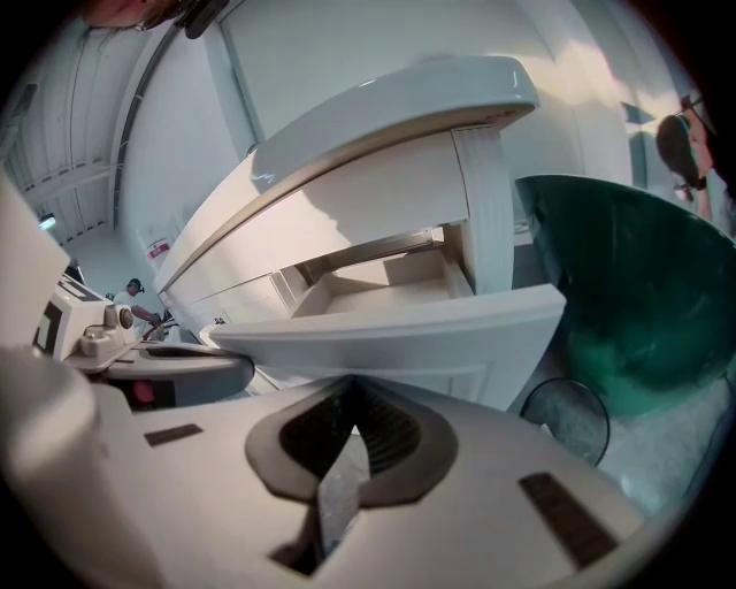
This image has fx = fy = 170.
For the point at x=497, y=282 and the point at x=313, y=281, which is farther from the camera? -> the point at x=313, y=281
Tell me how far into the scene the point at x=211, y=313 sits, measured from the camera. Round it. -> about 16 inches
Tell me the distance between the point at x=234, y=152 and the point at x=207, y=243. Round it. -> about 29 inches
